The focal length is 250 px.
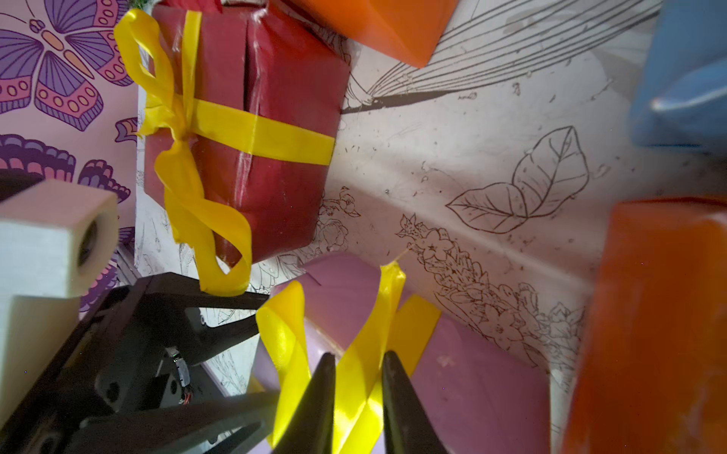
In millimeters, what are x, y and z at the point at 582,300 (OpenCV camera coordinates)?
(108, 35, 122)

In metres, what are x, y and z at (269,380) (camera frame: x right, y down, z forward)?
(-0.044, 0.074, 0.128)

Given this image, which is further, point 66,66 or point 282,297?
point 66,66

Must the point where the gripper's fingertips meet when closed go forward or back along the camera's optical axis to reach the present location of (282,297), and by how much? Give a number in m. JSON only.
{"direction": "forward", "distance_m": 0.021}

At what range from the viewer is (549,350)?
0.428 feet

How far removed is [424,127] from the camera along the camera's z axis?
0.516ft

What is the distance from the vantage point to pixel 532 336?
134 mm

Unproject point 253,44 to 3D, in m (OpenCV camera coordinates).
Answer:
(-0.051, -0.082, 0.126)

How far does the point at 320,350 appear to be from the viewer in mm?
109

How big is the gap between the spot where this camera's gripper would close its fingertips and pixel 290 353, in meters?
0.032

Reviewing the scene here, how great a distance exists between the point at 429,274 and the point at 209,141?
15.8 cm

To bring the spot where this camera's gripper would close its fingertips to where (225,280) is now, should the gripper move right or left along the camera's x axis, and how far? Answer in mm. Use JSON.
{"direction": "left", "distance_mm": 76}

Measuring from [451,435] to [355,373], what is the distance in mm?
39

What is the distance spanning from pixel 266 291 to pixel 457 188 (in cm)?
20.5

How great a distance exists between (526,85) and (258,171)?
0.146 metres

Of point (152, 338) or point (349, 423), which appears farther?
point (152, 338)

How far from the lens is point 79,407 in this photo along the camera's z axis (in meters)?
0.105

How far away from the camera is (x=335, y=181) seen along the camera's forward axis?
0.199 meters

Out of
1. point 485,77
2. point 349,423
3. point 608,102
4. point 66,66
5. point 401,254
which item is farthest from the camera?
point 66,66

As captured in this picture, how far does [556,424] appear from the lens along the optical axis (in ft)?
0.431

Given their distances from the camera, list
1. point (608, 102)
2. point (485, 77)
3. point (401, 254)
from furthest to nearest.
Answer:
1. point (401, 254)
2. point (485, 77)
3. point (608, 102)

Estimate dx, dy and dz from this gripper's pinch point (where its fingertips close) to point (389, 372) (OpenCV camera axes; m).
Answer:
(0.010, -0.006, -0.013)

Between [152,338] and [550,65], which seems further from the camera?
[152,338]

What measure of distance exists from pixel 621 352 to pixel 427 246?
9.4 cm

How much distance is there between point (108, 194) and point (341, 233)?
0.435 ft

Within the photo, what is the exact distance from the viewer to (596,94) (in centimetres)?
11.3

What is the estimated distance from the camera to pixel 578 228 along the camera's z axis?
120 millimetres
